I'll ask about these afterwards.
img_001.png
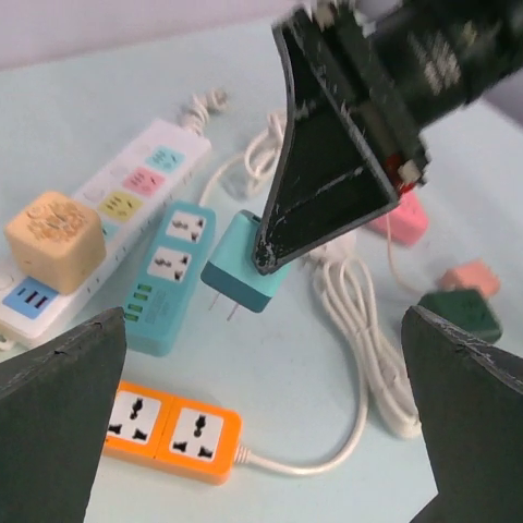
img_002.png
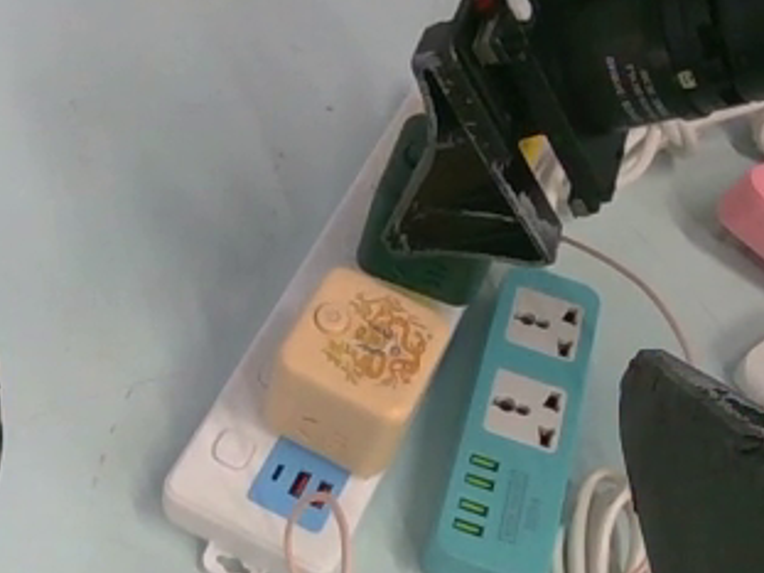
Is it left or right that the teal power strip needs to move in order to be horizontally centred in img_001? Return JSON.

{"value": "right"}

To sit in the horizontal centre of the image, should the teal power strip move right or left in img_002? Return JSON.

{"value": "left"}

